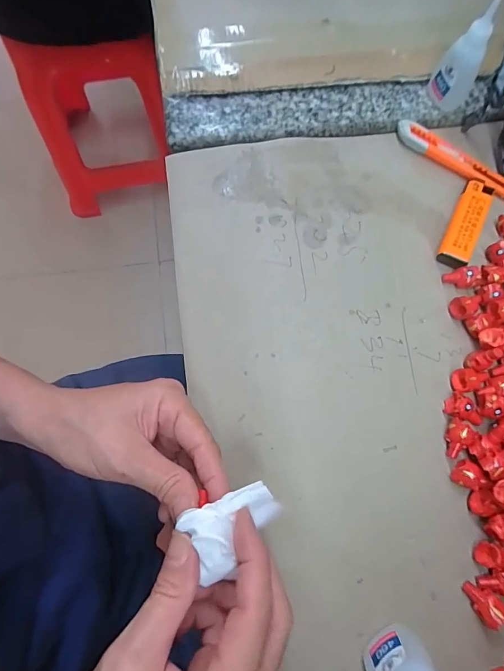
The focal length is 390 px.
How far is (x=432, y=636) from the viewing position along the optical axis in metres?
0.237

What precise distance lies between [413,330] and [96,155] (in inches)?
51.44

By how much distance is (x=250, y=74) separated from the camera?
1.148 feet

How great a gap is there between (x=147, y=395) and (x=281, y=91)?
0.969ft

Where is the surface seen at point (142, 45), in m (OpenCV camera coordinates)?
(-0.201, -0.531, 0.720)

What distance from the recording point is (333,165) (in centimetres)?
34.2

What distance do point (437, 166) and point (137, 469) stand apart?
33.8cm

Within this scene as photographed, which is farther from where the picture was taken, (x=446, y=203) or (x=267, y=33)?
(x=267, y=33)

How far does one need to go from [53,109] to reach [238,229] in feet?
2.552

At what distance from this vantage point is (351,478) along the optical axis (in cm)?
26.3

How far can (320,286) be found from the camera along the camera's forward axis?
12.07 inches

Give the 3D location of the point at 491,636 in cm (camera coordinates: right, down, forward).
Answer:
(14.8, 18.7, 23.8)

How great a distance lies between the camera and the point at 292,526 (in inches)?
9.98

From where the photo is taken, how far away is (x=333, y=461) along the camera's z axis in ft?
0.872

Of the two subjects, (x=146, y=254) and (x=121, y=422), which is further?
(x=146, y=254)

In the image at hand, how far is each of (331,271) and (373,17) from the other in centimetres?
25.2

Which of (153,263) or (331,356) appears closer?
(331,356)

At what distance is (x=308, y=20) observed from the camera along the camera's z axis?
36.5cm

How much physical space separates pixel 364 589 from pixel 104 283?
3.425ft

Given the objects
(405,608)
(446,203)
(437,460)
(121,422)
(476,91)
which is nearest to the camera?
(121,422)

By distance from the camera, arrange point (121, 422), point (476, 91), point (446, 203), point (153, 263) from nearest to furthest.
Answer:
point (121, 422) → point (446, 203) → point (476, 91) → point (153, 263)

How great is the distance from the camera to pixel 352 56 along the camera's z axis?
36.1 centimetres

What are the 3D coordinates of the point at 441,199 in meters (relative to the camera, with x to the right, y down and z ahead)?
(0.158, -0.113, 0.327)
